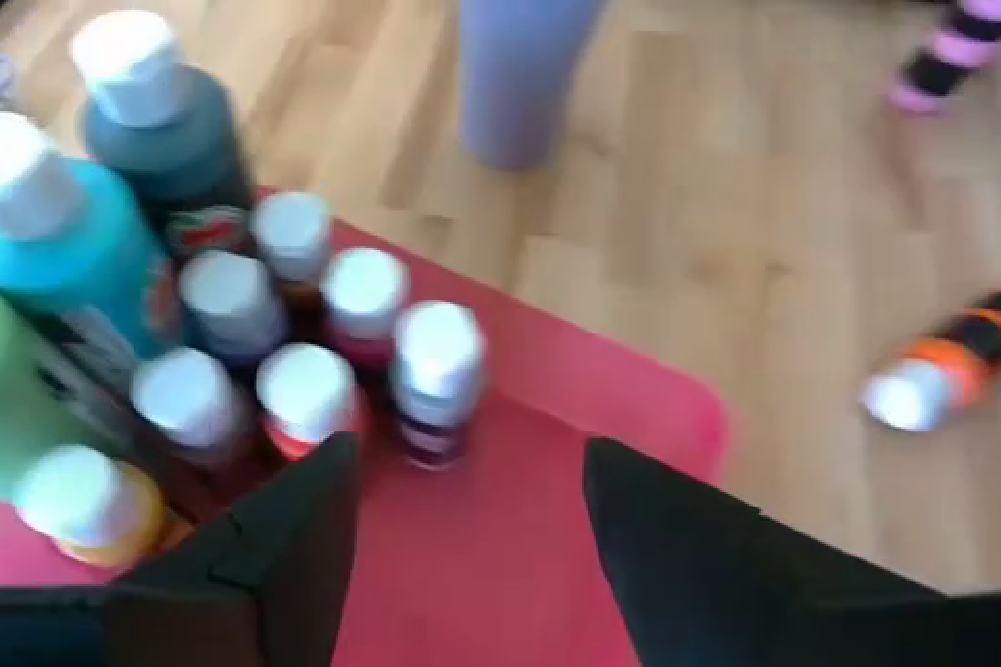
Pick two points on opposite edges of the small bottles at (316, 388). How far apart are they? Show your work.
Actual size ≈ 3.1 cm
Endpoints: (265, 414), (353, 370)
Size in pixels = √((353 − 265)² + (414 − 370)²) = 98 px
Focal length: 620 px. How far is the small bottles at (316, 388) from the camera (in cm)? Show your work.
Distance = focal length × actual size / size in pixels = 620 × 3.1 / 98 = 19.6 cm
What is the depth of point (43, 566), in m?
0.263
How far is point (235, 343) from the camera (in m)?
0.229
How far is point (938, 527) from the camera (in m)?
0.276
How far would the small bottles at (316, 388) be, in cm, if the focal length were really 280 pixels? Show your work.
Distance = focal length × actual size / size in pixels = 280 × 3.1 / 98 = 8.9 cm
